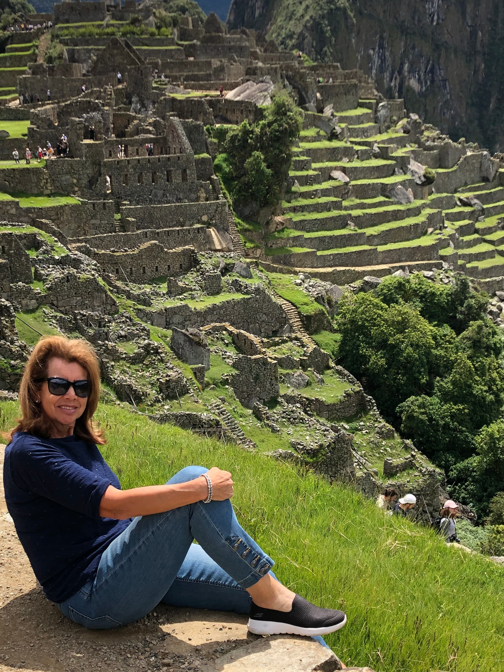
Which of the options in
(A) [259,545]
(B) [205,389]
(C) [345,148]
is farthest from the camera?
(C) [345,148]

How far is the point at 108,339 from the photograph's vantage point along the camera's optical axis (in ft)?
58.6

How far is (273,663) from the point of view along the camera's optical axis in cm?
334

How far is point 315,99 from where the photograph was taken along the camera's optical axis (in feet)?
165

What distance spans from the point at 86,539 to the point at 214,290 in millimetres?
20693

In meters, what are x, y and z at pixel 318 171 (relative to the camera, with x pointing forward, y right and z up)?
(40.43, 3.77, 9.47)

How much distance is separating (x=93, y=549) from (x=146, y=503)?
49 centimetres

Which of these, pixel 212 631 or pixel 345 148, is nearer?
pixel 212 631

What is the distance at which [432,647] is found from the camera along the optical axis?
3913mm

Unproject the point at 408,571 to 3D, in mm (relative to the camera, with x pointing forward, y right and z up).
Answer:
(5410, 1203, -1822)

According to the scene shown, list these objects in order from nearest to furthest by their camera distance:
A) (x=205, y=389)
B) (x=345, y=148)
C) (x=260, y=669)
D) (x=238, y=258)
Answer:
(x=260, y=669) < (x=205, y=389) < (x=238, y=258) < (x=345, y=148)

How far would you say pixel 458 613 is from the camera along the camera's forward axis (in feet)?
15.4

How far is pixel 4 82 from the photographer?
4247 cm

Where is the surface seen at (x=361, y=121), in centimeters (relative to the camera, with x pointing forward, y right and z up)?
(5280, 815, 1602)

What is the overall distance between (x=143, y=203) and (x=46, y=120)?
590 centimetres

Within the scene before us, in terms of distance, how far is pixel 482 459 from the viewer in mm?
21043

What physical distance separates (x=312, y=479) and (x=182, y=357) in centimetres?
1222

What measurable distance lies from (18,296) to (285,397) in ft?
26.7

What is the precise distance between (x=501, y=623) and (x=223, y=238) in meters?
25.2

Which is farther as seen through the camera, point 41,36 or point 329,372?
point 41,36

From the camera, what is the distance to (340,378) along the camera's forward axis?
22931 mm

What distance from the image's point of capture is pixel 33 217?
2351cm

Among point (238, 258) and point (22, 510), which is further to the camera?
point (238, 258)
